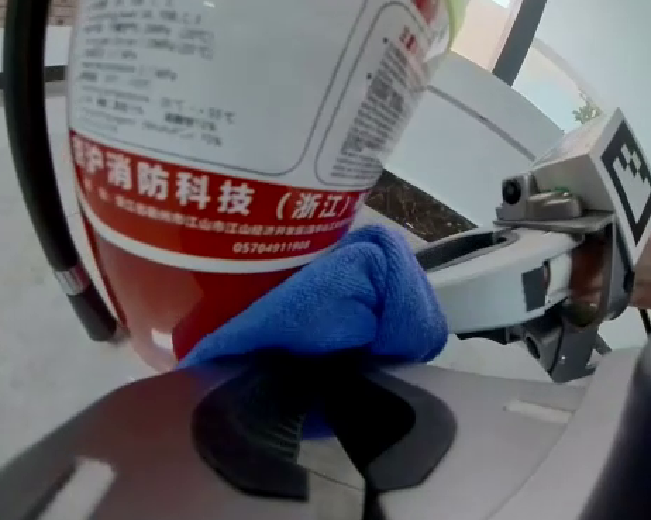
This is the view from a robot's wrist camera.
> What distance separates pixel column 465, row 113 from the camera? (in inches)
12.8 inches
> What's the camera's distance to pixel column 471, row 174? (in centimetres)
37.9 centimetres
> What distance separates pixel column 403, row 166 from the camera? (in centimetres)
42.0 centimetres
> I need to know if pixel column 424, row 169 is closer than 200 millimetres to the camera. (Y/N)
N
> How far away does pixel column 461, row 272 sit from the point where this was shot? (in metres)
0.104 metres
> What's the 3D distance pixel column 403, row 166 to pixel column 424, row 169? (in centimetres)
4.6 centimetres
